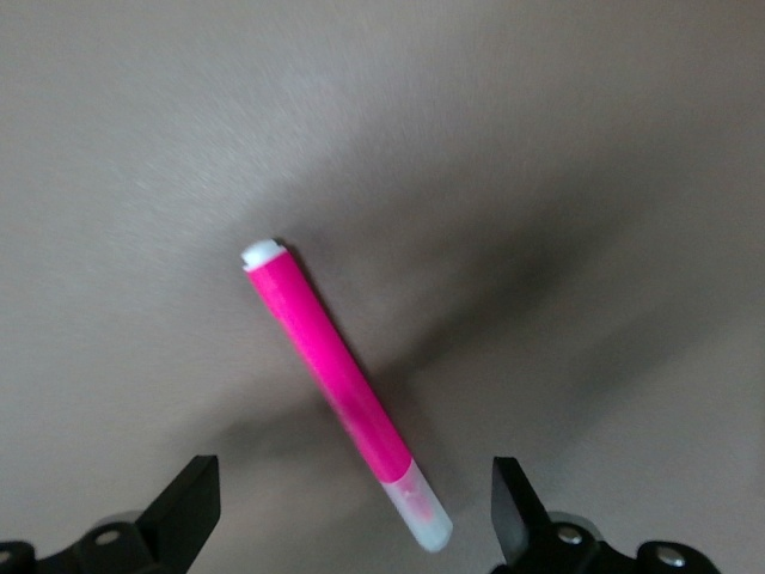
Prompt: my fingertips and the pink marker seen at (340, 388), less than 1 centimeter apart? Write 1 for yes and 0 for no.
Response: 0

